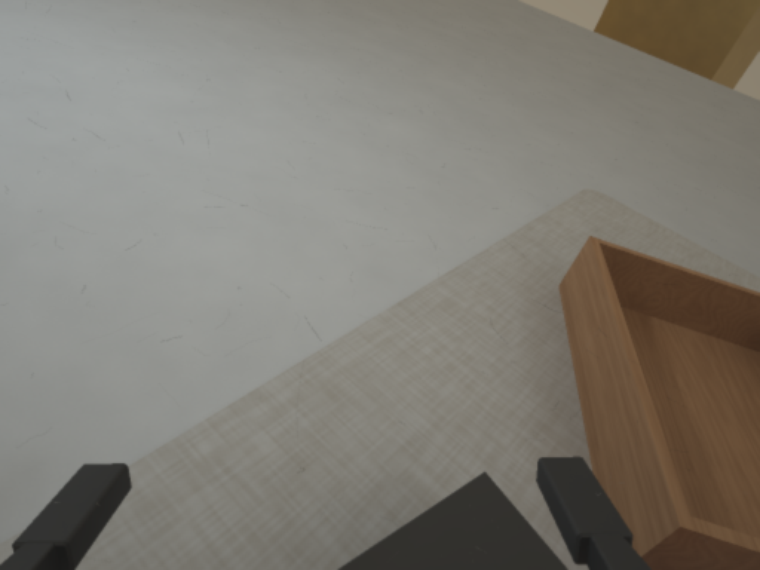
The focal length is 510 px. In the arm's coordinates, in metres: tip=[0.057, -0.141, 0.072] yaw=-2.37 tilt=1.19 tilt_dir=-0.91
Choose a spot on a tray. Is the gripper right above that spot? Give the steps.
Tray: pixel (690, 398)
Spot straight below the gripper: below the image
Error right in the image ~ 0.185 m
Error up in the image ~ 0.097 m
Image right, in the arm's axes = (cos(yaw), sin(yaw)) = (cos(-2.37), sin(-2.37)) = (-0.717, -0.697)
Image up, in the arm's axes = (-sin(yaw), cos(yaw)) = (0.697, -0.717)
Move = error right * image right + error up * image up = 0.185 * (-0.717, -0.697) + 0.097 * (0.697, -0.717) = (-0.065, -0.198) m
New position = tip + move = (0.057, -0.141) + (-0.065, -0.198) = (-0.008, -0.339) m
Length of the move = sqrt((-0.065)**2 + (-0.198)**2) = 0.208 m
Lined up (within 0.02 m)? 0.208 >= 0.02, so no
